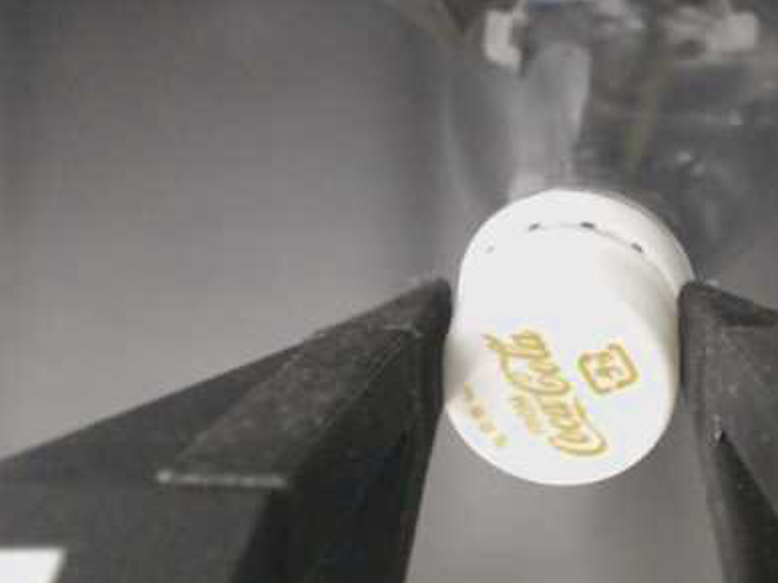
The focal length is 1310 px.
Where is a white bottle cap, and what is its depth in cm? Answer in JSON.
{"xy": [565, 338], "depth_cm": 15.0}
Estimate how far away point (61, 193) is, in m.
0.39
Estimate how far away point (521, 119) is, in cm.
20.8
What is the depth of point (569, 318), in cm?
14.9
